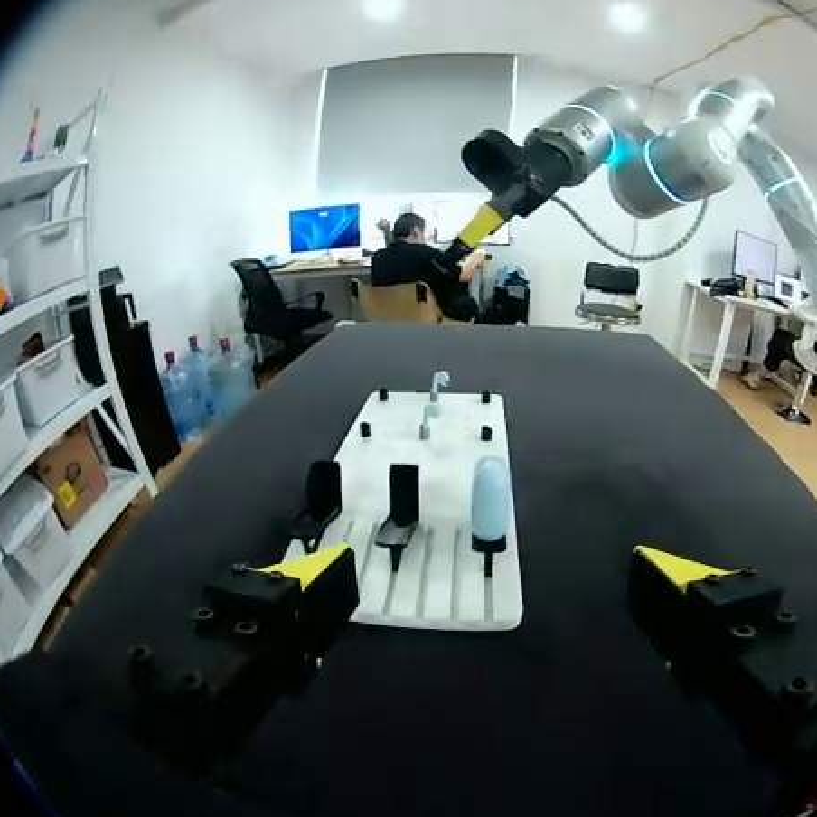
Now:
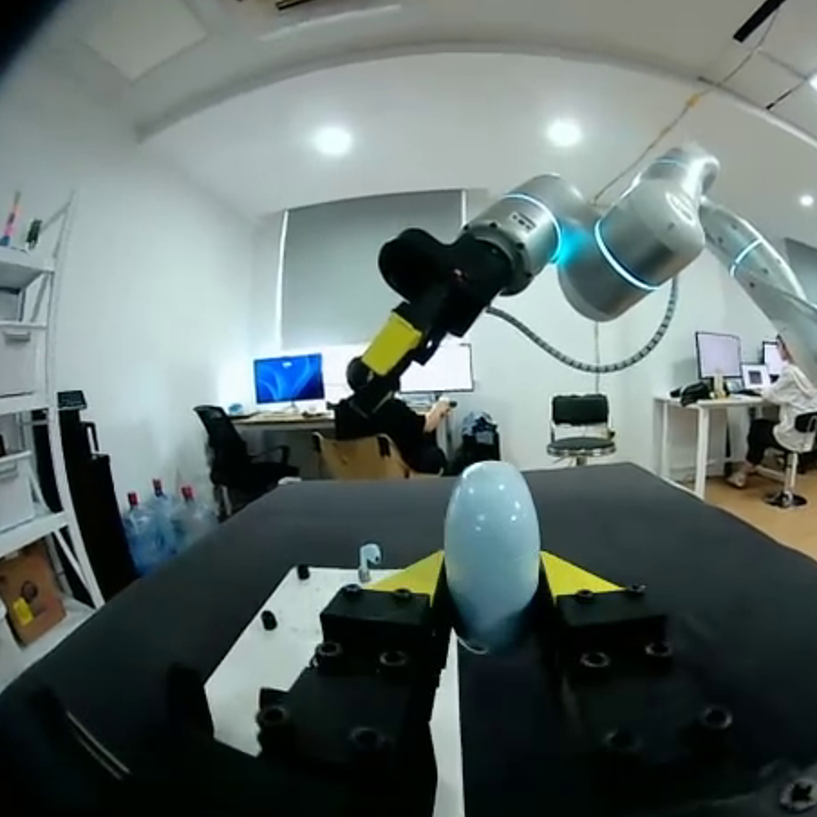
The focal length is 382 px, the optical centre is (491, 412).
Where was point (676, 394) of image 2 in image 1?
[707, 284]
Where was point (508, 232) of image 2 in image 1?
[572, 140]
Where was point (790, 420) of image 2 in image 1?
[811, 340]
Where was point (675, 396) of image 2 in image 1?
[705, 285]
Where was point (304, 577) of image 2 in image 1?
[384, 399]
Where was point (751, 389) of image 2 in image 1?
[780, 299]
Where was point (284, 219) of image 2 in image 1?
[323, 77]
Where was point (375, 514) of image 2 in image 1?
[432, 351]
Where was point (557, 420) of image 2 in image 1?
[588, 284]
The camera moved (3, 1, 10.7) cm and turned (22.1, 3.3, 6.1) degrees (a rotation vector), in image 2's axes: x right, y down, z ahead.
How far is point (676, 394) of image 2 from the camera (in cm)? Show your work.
Match in image 1: (707, 284)
Lens distortion: too large to triangulate
Depth by eye ≈ 234.4 cm
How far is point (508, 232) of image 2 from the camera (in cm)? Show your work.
Match in image 1: (572, 140)
Lens distortion: too large to triangulate
Depth by eye ≈ 34.7 cm
